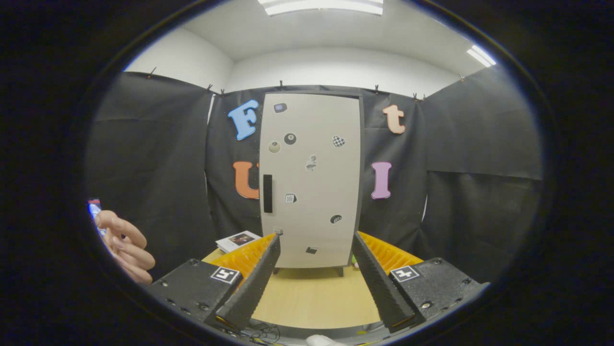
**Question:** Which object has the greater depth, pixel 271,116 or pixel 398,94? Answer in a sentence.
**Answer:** Of pixel 271,116 and pixel 398,94, the one with the larger depth is pixel 398,94.

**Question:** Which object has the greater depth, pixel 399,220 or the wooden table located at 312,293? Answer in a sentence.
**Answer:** Of pixel 399,220 and the wooden table located at 312,293, the one with the larger depth is pixel 399,220.

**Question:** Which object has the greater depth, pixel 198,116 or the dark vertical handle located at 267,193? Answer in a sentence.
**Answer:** Of pixel 198,116 and the dark vertical handle located at 267,193, the one with the larger depth is pixel 198,116.

